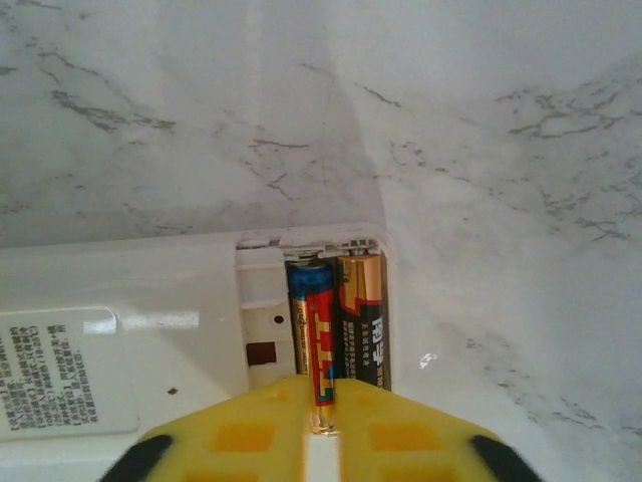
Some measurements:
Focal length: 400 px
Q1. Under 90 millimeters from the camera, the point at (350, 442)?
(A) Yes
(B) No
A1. A

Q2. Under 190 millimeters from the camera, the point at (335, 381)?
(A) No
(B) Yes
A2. B

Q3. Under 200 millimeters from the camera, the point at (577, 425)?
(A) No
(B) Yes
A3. B

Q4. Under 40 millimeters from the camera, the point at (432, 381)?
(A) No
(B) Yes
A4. A

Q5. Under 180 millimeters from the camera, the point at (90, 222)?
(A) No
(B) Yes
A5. B

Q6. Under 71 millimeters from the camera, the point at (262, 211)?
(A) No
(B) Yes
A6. A

